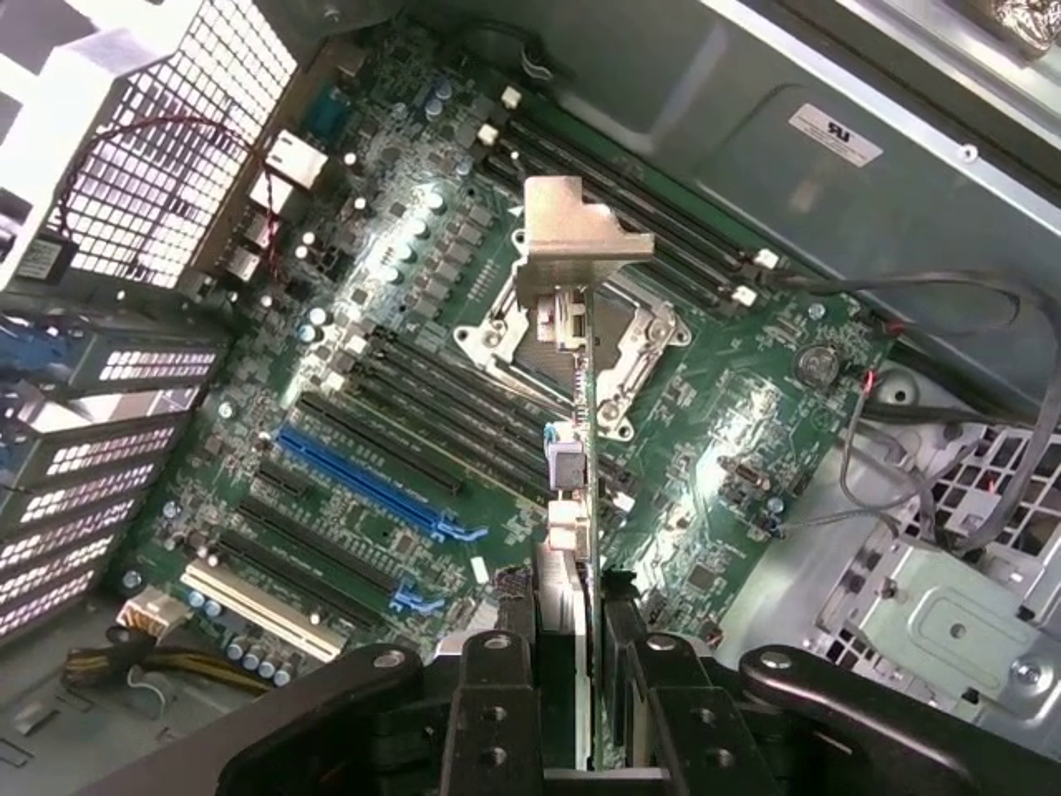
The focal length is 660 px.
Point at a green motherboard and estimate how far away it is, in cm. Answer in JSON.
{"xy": [355, 471], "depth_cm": 32.1}
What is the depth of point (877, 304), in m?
0.32
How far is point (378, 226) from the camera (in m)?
0.32
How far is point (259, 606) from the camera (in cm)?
31.9
